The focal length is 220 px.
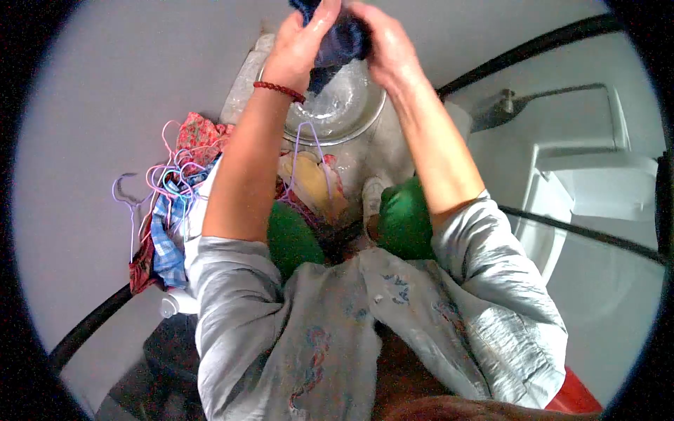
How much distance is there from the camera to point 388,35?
0.158m

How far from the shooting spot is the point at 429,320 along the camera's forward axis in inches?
7.09

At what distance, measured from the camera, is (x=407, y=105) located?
21.1cm

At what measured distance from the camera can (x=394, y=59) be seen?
0.175 meters

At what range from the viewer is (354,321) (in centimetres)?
19.3

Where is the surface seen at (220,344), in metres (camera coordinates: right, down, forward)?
(-0.100, 0.113, 0.128)

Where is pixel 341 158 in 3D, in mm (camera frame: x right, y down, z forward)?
(-7, -154, 707)

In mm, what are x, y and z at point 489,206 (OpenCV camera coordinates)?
(176, 1, 218)

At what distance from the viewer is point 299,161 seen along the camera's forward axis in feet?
2.081

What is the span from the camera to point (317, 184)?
64.3 centimetres

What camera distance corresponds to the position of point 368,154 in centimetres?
72.8

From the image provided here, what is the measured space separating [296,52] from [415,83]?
0.123 m

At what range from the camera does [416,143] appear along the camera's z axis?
235 millimetres
